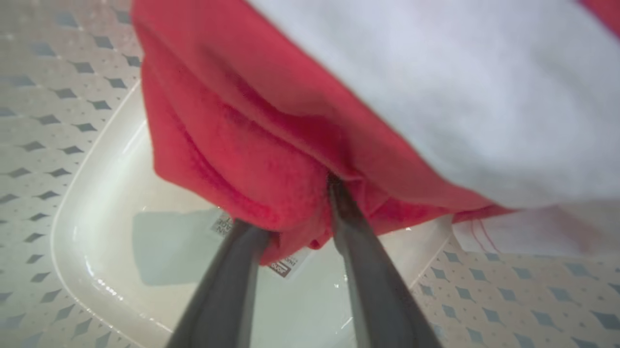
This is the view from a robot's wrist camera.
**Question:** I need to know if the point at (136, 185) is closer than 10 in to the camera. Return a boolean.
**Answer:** True

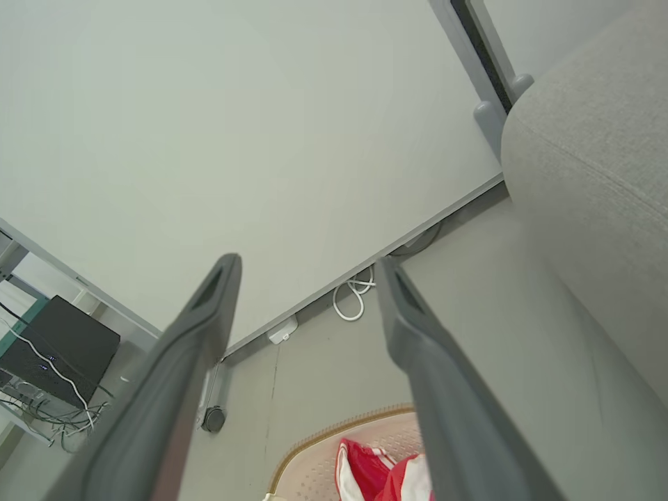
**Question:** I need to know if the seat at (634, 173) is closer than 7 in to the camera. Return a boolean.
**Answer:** False

